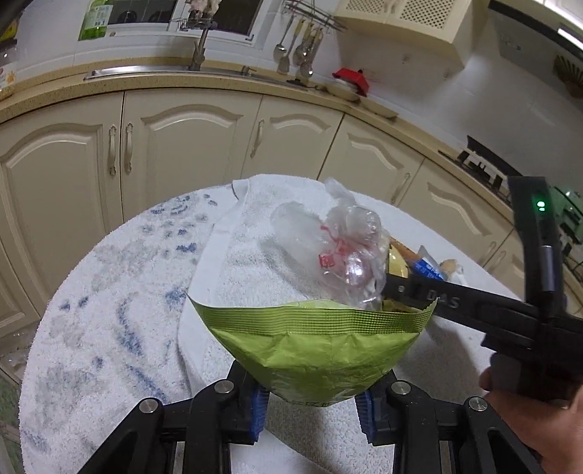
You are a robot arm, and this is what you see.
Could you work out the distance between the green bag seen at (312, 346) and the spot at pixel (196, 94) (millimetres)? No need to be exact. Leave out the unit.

625

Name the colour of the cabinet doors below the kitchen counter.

Cream

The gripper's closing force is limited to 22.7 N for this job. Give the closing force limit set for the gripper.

22.7 N

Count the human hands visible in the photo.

One

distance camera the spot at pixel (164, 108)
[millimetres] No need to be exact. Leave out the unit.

487

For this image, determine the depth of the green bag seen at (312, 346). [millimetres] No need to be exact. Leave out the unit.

63

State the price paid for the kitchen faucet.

Can't tell from the photo

